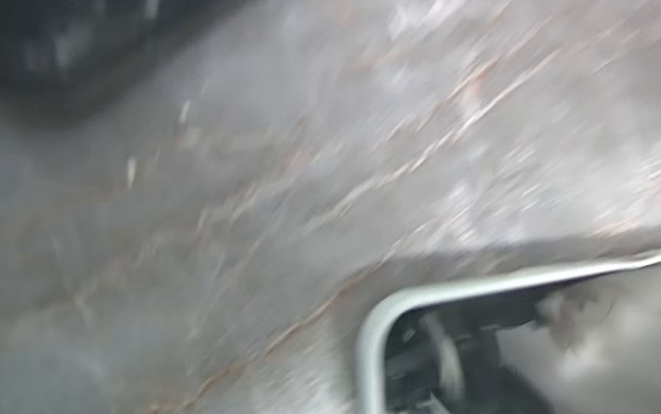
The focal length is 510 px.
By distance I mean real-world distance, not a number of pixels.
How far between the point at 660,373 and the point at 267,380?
0.141 metres

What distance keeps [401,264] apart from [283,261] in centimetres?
3.2

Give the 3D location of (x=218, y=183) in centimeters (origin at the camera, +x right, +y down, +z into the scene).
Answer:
(-2.4, -0.6, 13.1)

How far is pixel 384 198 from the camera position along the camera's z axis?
0.466 feet

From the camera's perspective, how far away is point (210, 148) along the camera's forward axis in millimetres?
130

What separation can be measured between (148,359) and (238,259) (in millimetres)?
26

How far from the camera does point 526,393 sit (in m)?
0.150

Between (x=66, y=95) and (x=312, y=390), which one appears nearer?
(x=66, y=95)

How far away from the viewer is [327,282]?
5.43 inches

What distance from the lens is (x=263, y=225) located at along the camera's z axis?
13.4 cm

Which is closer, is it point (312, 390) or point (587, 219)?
point (312, 390)

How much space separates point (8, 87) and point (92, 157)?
19 mm

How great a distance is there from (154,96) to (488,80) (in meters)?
0.090

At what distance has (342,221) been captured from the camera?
139 mm

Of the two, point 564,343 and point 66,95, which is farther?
point 564,343

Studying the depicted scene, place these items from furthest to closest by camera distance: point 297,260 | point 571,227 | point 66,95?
point 571,227
point 297,260
point 66,95

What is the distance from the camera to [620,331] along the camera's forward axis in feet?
0.535

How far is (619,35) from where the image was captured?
0.549 feet

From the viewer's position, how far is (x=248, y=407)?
13.3 centimetres

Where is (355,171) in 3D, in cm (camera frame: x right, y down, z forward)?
(0.8, -0.9, 14.0)

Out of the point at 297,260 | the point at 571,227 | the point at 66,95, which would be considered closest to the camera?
the point at 66,95

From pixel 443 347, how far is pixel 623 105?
10.8 centimetres

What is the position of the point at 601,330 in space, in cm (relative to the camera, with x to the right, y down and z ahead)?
(9.2, 4.0, 16.1)
